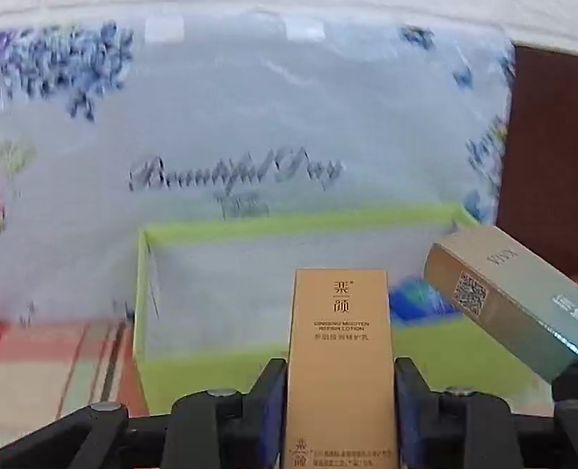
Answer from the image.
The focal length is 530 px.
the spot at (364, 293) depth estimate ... 143 mm
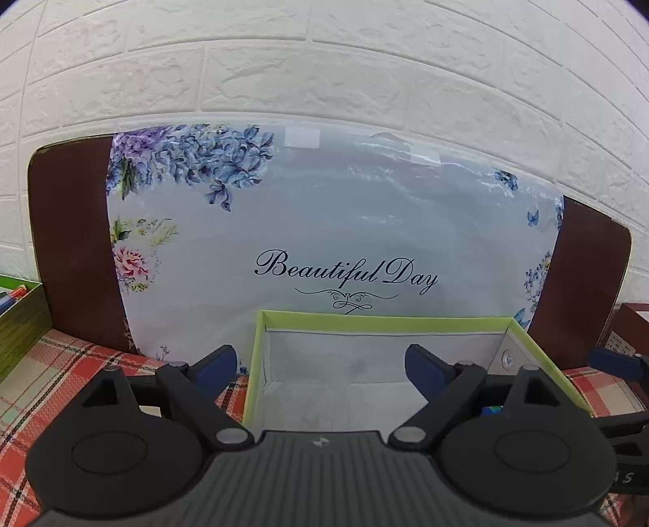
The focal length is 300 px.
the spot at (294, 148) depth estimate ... 234 mm
